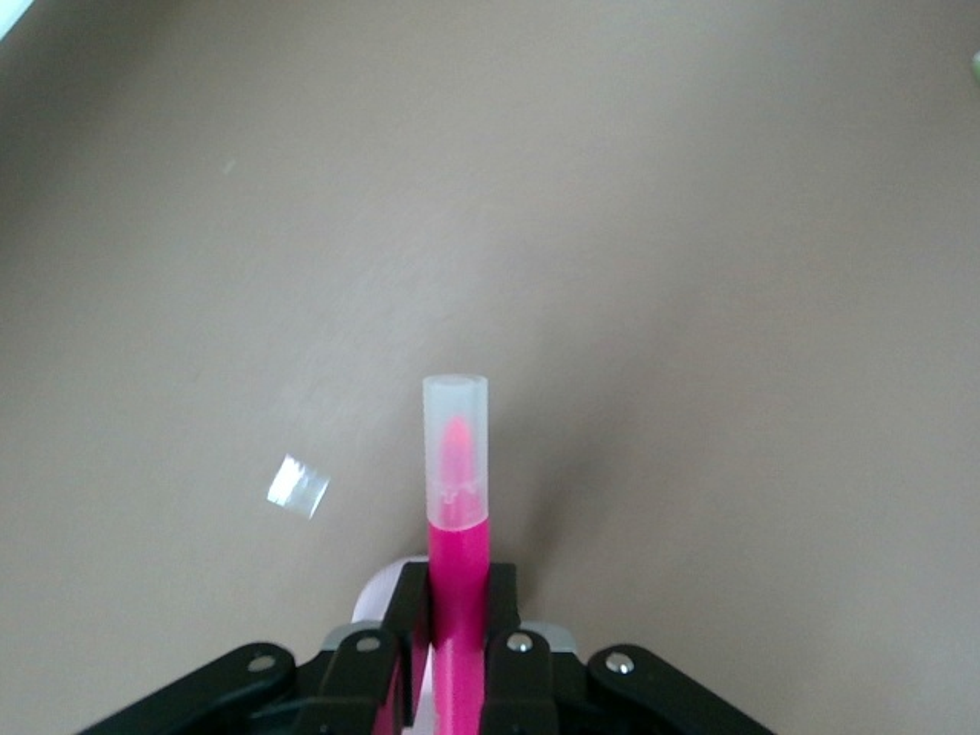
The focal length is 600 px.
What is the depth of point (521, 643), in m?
0.117
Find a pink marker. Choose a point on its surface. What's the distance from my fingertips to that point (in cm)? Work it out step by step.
Where the fingertips would meet: pixel (457, 598), depth ≈ 16.4 cm
Pink marker: pixel (454, 398), depth ≈ 13.6 cm
Forward = object depth - fingertip depth = 13.6 - 16.4 = -2.8 cm
Right of the fingertips ≈ 0.1 cm
Down from the fingertips ≈ -5.7 cm
Distance = √(forward² + right² + down²) = √((-2.8)² + 0.1² + (-5.7)²) = 6.4 cm
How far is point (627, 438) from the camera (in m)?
0.368
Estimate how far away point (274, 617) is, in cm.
34.1
